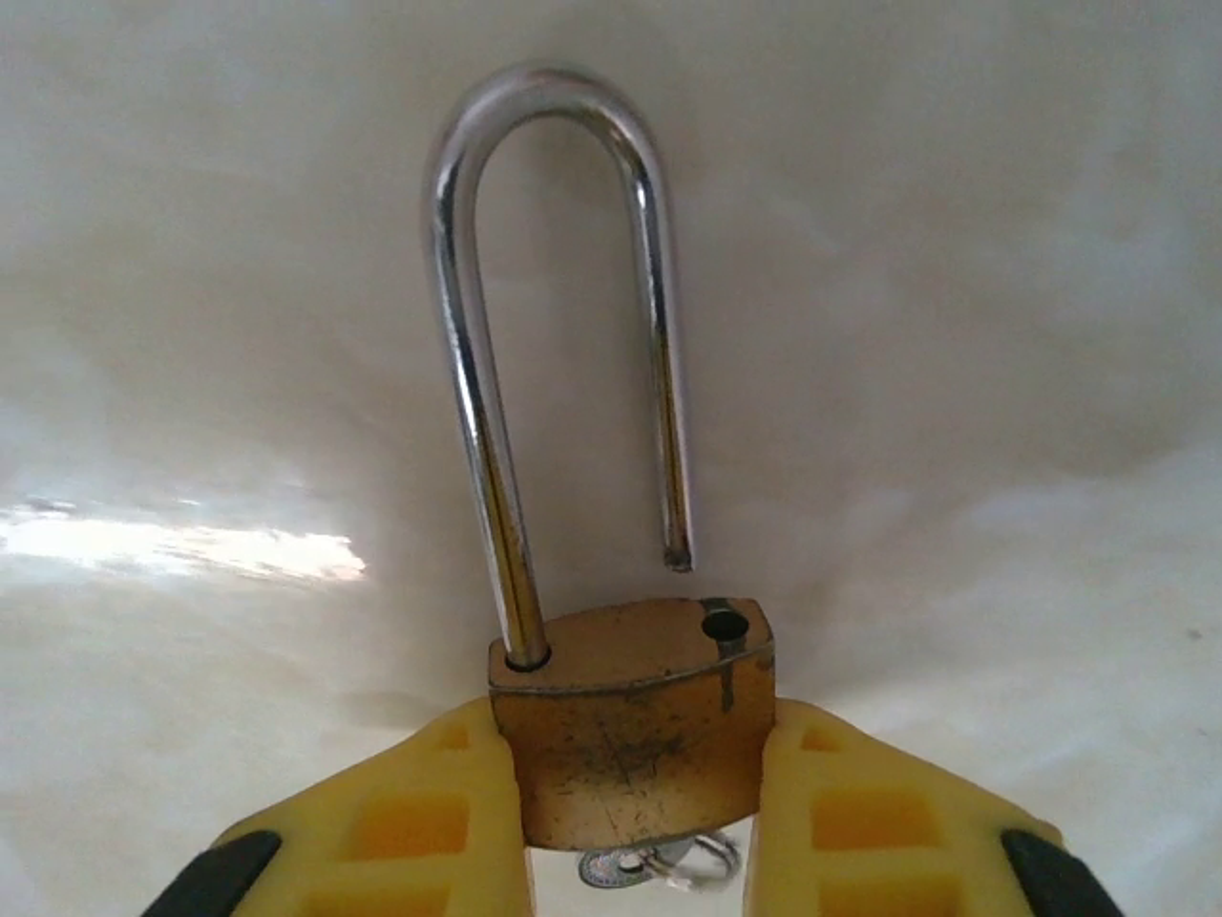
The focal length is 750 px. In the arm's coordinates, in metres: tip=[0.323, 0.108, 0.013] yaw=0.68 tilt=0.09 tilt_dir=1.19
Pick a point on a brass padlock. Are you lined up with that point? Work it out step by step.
Brass padlock: pixel (634, 734)
Where the gripper would land: (612, 714)
Offset right in the picture ≈ 0.001 m
Offset up in the picture ≈ 0.012 m, after correcting for the viewing angle (in raw pixels, the point is below the landing spot)
Picture right, in the arm's axes = (cos(yaw), sin(yaw)) = (cos(0.68), sin(0.68)) = (0.778, 0.629)
Picture up, in the arm's axes = (-sin(yaw), cos(yaw)) = (-0.629, 0.778)
Move = offset right × picture right + offset up × picture up = 0.001 × (0.778, 0.629) + 0.012 × (-0.629, 0.778) = (-0.007, 0.010) m
Goal = tip + move = (0.323, 0.108) + (-0.007, 0.010) = (0.316, 0.118) m
Length of the move = √((-0.007)² + 0.010²) = 0.012 m
Lined up (within 0.02 m)? 0.012 < 0.02, so yes
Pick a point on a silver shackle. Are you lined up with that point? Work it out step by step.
Silver shackle: pixel (524, 94)
Where the gripper would land: (612, 714)
Offset right in the picture ≈ -0.008 m
Offset up in the picture ≈ 0.072 m
Picture right, in the arm's axes = (cos(yaw), sin(yaw)) = (cos(0.68), sin(0.68)) = (0.778, 0.629)
Picture up, in the arm's axes = (-sin(yaw), cos(yaw)) = (-0.629, 0.778)
Move = offset right × picture right + offset up × picture up = -0.008 × (0.778, 0.629) + 0.072 × (-0.629, 0.778) = (-0.052, 0.051) m
Goal = tip + move = (0.323, 0.108) + (-0.052, 0.051) = (0.271, 0.159) m
Length of the move = √((-0.052)² + 0.051²) = 0.073 m
Lined up (within 0.02 m)? 0.073 ≥ 0.02, so no
